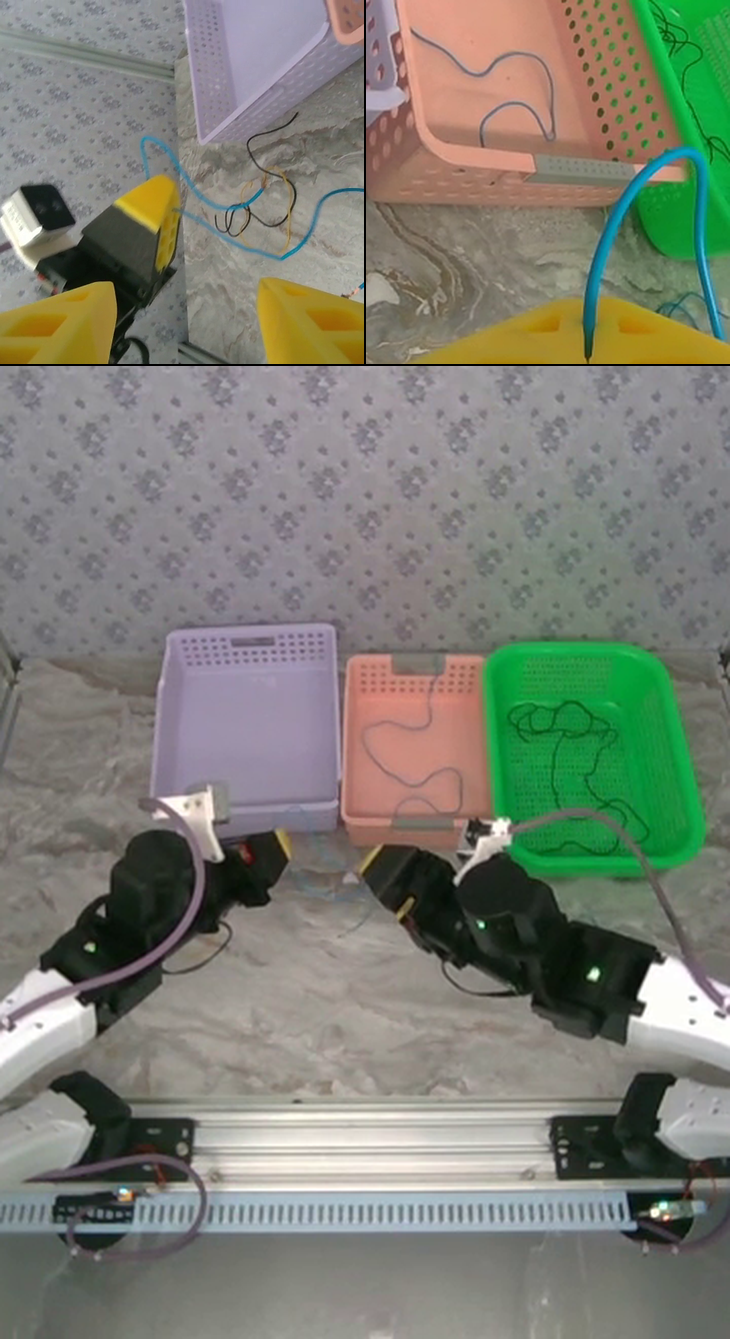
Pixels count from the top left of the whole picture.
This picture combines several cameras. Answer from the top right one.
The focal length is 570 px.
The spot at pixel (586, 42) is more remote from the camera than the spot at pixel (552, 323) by 38.5 cm.
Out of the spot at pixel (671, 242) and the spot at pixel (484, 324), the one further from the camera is the spot at pixel (671, 242).
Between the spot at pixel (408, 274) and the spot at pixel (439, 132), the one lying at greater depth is the spot at pixel (439, 132).
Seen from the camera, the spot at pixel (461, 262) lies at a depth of 34.5 cm.
